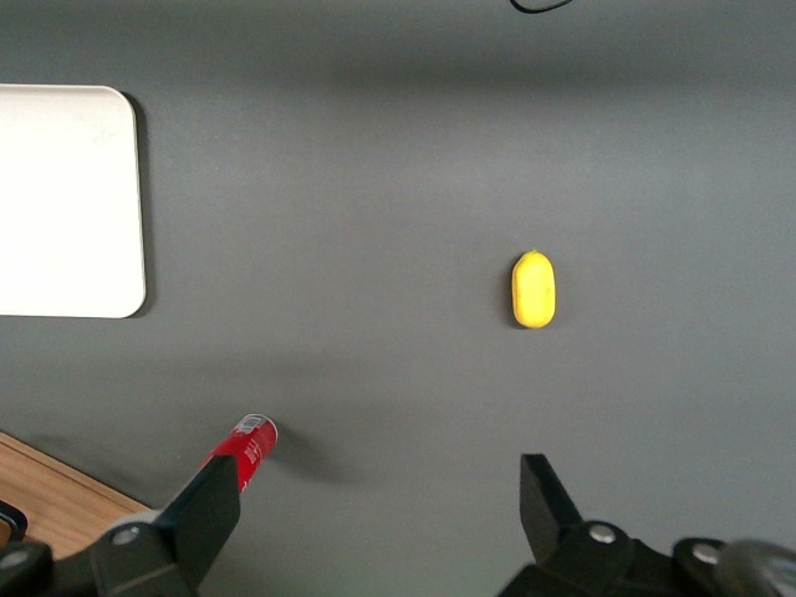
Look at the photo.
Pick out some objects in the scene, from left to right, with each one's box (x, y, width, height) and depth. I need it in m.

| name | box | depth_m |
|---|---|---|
| wooden board | [0, 433, 148, 125] | 0.556 |
| yellow oval object | [512, 250, 44, 78] | 0.521 |

